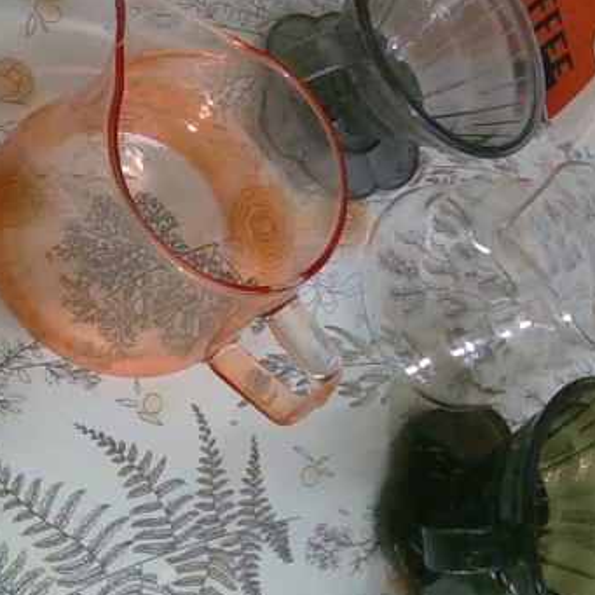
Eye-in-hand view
Which way should a wrist camera swing, right or left, to re-center its view from the grey dripper @ column 437, row 35 to the jug @ column 157, row 245?
(1) left
(2) right
1
Turn the picture a quarter turn clockwise: would the green dripper @ column 576, row 524 be above or below the grey dripper @ column 437, row 35?
(1) above
(2) below
2
Scanning this photo from top to bottom, which of the grey dripper @ column 437, row 35 or the green dripper @ column 576, row 524 do you reach last?
(1) the green dripper
(2) the grey dripper
1
Considering only the jug @ column 157, row 245 and the grey dripper @ column 437, row 35, is the jug @ column 157, row 245 in the background or the foreground?
(1) the foreground
(2) the background
1
If something is placed just left of the green dripper @ column 576, row 524 in the picture, is it on the side of the green dripper @ column 576, row 524 that faces the jug @ column 157, row 245?
(1) no
(2) yes
2
